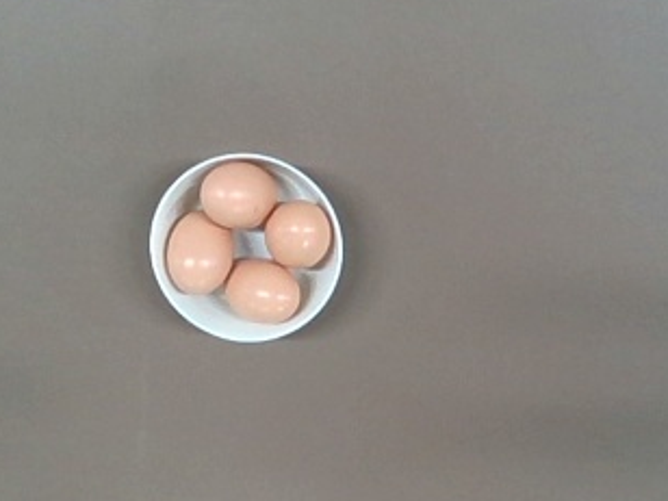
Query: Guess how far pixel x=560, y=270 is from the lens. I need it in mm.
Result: 572 mm
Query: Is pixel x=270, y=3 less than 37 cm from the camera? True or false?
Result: False
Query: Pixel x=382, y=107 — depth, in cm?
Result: 55.0 cm
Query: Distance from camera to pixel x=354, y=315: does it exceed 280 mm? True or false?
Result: True
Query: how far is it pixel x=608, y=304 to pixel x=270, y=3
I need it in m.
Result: 0.301 m
